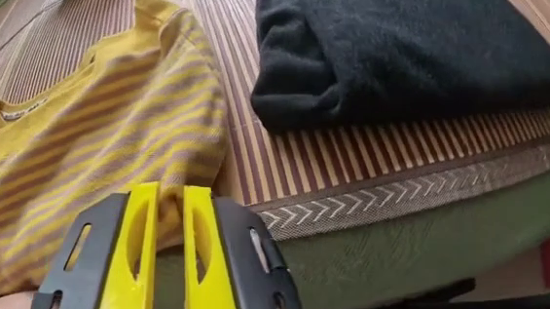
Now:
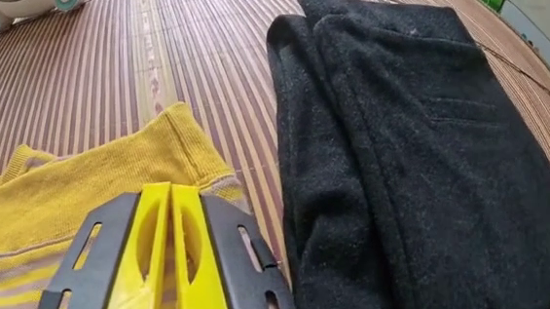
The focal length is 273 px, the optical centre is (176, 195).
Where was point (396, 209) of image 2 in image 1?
[314, 7]
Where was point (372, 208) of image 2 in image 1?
[303, 14]
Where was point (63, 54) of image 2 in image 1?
out of view
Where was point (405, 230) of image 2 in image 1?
[320, 14]
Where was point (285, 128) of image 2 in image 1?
out of view
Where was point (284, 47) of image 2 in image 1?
out of view
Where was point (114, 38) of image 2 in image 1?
out of view
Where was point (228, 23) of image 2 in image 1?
out of view
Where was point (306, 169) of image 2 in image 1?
[266, 9]
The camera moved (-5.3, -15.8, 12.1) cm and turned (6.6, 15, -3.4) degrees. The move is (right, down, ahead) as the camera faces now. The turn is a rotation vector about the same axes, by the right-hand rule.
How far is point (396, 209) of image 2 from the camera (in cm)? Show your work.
In image 1: (314, 7)
Lens distortion: too large to triangulate
Depth by eye ≈ 13.7 cm
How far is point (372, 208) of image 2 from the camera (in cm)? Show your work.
In image 1: (303, 14)
Lens distortion: too large to triangulate
Depth by eye ≈ 15.1 cm
